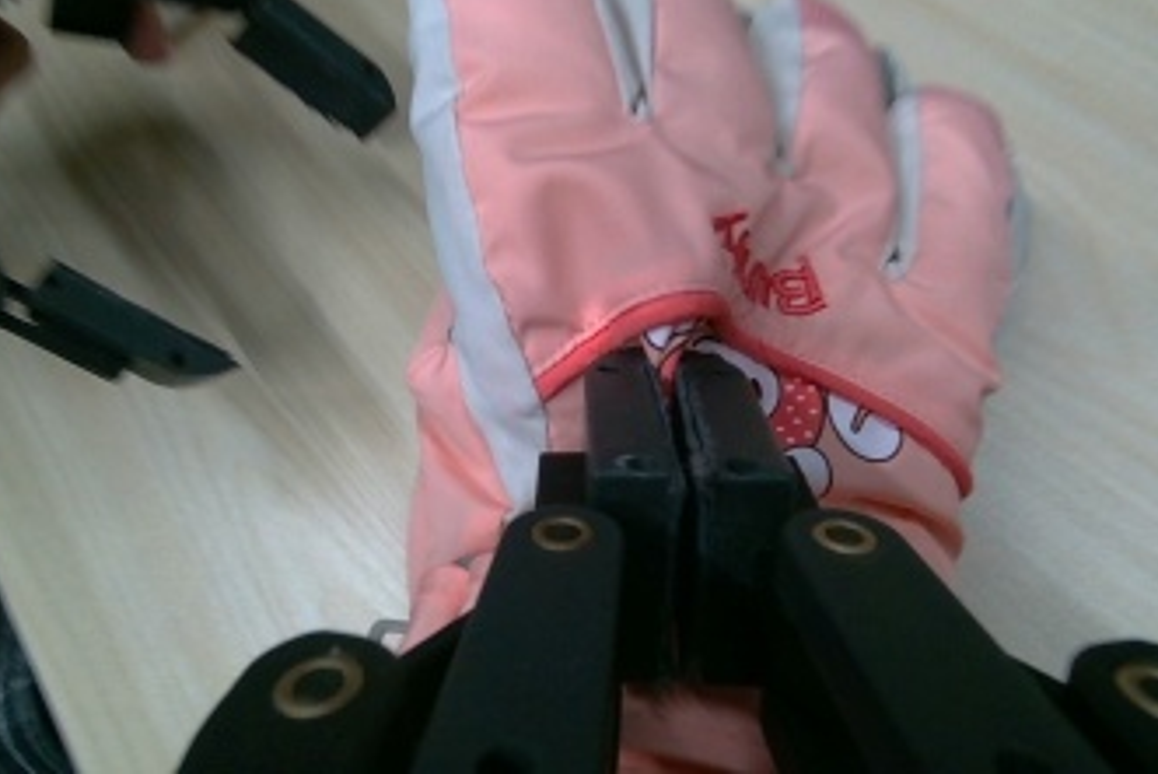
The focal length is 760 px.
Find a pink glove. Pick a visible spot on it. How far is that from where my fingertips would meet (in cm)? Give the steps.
Where the fingertips would meet: at (643, 397), depth ≈ 11.2 cm
Pink glove: at (704, 190), depth ≈ 11.0 cm
Forward = object depth - fingertip depth = 11.0 - 11.2 = -0.2 cm
Right of the fingertips ≈ 0.9 cm
Down from the fingertips ≈ -3.0 cm
Straight-line distance = sqrt(forward^2 + right^2 + down^2) = sqrt((-0.2)^2 + 0.9^2 + (-3.0)^2) = 3.1 cm
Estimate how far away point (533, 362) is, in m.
0.105
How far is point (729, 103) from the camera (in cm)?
11.8
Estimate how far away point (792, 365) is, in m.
0.109
